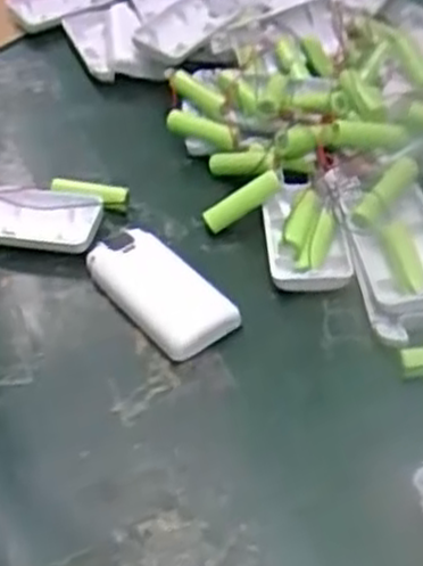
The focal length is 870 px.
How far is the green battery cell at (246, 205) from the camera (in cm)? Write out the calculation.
Opposite edges: (206, 226), (282, 176)
Real span ~ 5.2 cm
Apparent span = sqrt((282 - 206)**2 + (226 - 176)**2) = 91 px
Depth = focal length * real span / apparent span = 870 * 5.2 / 91 = 49.7 cm
